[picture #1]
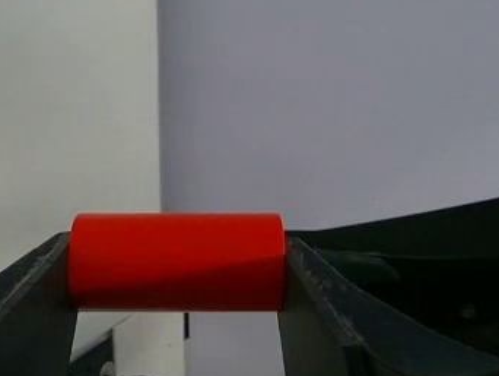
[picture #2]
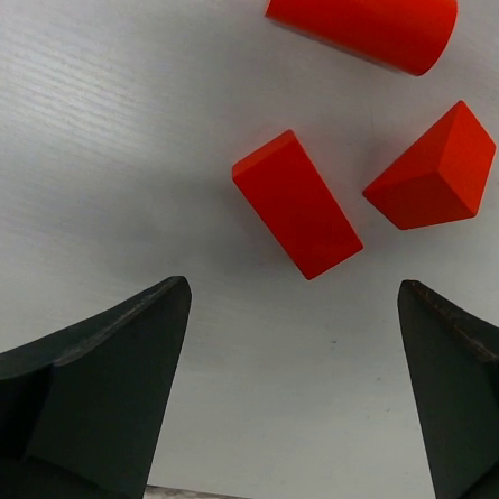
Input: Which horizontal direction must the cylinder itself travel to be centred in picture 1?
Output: right
